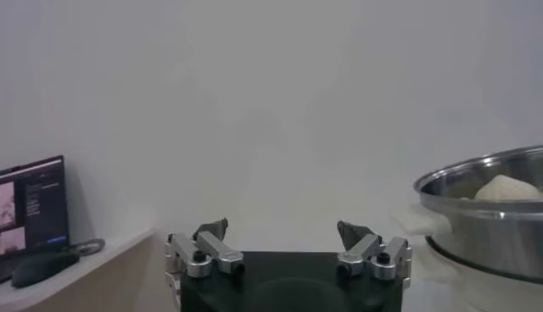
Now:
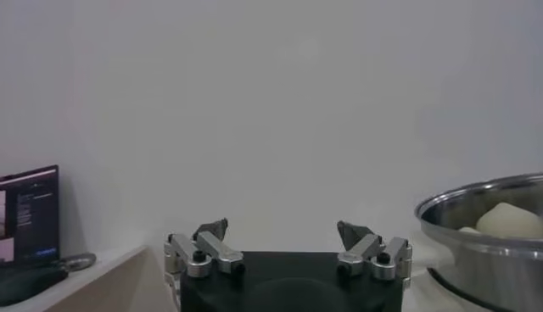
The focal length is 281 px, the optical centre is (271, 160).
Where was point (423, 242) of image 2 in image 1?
[421, 214]
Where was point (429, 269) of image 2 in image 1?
[427, 237]
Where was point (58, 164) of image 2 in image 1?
[64, 154]
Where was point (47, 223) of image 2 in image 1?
[56, 212]
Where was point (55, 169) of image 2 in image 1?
[61, 159]
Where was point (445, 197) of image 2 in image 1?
[444, 172]
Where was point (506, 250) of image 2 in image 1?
[501, 214]
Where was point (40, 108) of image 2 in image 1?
[42, 100]
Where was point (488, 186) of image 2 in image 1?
[485, 161]
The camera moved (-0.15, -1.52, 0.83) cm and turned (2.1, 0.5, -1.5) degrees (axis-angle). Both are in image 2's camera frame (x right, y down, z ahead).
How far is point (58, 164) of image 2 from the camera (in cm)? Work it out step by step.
Same point in image 1: (64, 154)
Lens distortion: small
With the camera's turn undone = (64, 154) rotated by (-2.1, -0.5, 1.5) degrees = (60, 159)
Parallax in y = 159 − 164 = -5 px, too small to triangulate
Estimated depth ≈ 81.7 cm
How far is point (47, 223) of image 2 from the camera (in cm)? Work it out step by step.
Same point in image 1: (56, 212)
Lens distortion: small
With the camera's turn undone = (56, 212) rotated by (-2.1, -0.5, 1.5) degrees = (49, 217)
Parallax in y = 217 − 223 = -6 px, too small to triangulate
Estimated depth ≈ 79.4 cm
